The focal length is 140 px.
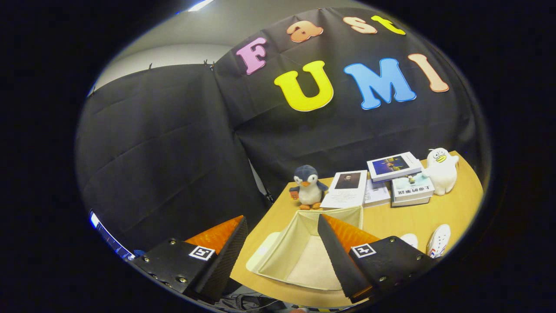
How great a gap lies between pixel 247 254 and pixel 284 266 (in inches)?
10.07

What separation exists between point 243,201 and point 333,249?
0.943m

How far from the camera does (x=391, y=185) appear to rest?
1.477 feet

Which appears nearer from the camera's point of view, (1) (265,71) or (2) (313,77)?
(2) (313,77)

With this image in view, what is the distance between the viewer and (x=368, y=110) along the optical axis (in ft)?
2.055

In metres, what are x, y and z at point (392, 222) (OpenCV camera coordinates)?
(0.379, 0.238, 0.331)

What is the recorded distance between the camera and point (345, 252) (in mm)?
69

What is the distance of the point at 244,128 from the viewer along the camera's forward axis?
0.998 meters

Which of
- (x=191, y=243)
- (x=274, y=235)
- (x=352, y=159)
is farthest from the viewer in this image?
(x=352, y=159)

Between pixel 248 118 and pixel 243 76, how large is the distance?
0.380 meters

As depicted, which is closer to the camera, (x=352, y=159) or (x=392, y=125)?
(x=392, y=125)

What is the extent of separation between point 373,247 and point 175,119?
927mm

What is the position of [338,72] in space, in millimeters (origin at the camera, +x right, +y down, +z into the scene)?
(311, -567, 595)

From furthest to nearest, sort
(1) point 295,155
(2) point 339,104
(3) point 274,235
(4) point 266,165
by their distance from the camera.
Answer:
(4) point 266,165 → (1) point 295,155 → (2) point 339,104 → (3) point 274,235

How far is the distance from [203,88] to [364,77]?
3.356ft

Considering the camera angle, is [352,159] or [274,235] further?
[352,159]

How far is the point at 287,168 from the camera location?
100.0cm

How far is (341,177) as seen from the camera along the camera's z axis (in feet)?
2.089

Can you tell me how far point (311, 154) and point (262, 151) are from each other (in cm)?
36.0

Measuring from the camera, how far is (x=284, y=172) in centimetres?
102.3

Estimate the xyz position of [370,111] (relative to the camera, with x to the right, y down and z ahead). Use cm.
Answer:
(48.1, -31.9, 62.2)

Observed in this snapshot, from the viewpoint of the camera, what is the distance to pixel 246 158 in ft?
3.487

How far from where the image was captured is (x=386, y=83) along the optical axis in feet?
1.607
